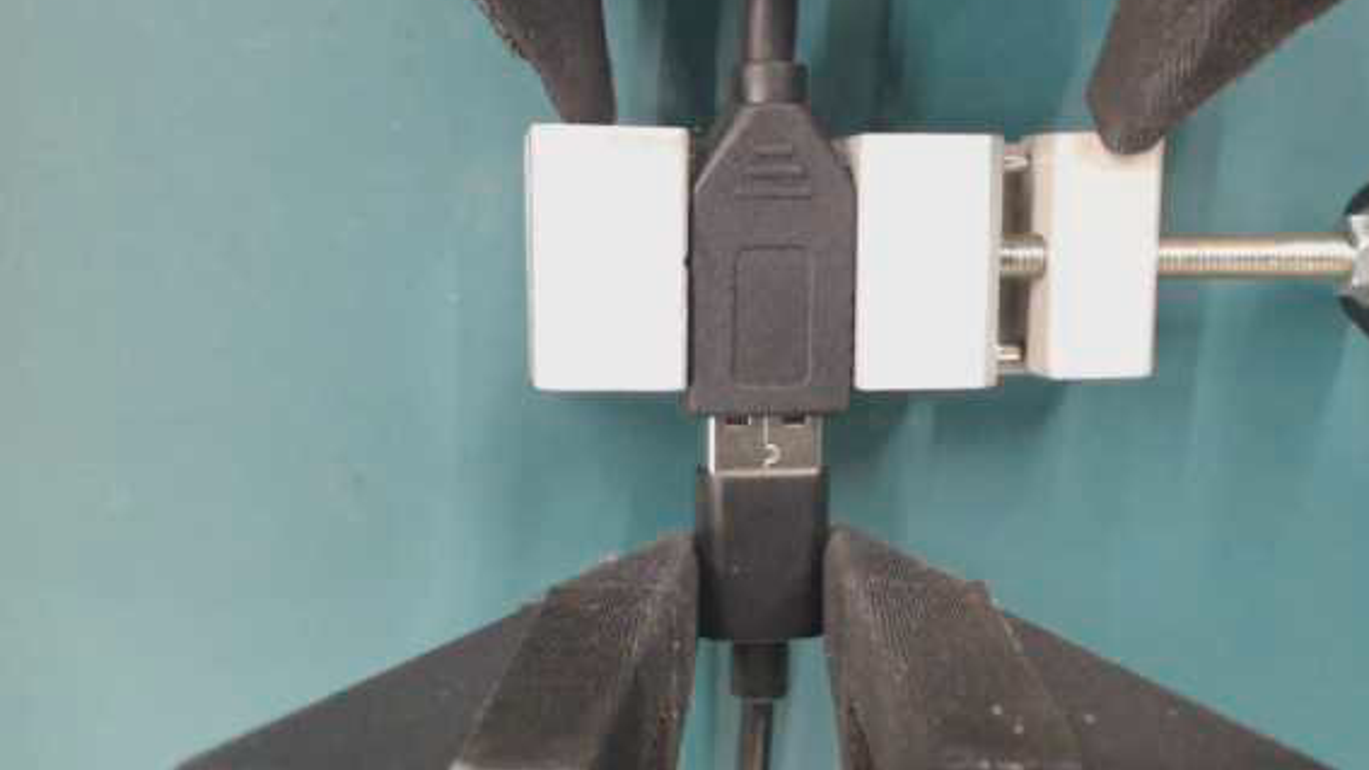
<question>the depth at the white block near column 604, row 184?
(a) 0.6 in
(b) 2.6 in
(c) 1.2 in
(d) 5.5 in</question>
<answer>(d) 5.5 in</answer>
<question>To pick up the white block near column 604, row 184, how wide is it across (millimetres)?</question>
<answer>14 mm</answer>
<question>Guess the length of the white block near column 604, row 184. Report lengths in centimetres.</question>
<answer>2.3 cm</answer>
